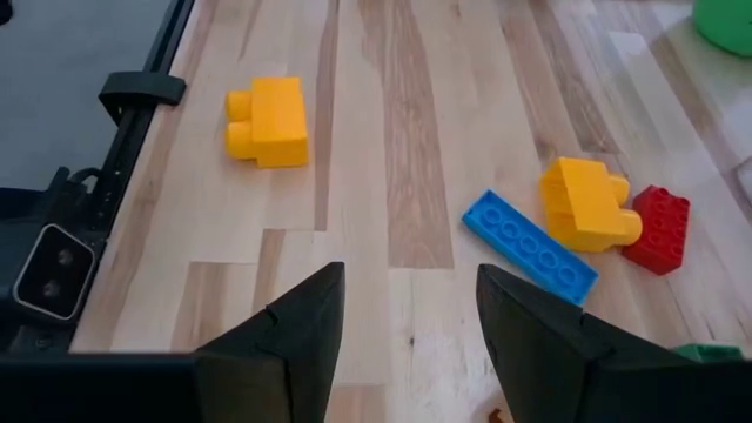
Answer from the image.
Nudging the yellow block at pixel column 591, row 227 so it sits further from the image's vertical centre line means moving it which way, right or left? Answer: right
Assuming x increases rightward, does the blue block at pixel column 559, row 272 have a larger x-coordinate than the image's centre pixel? Answer: yes
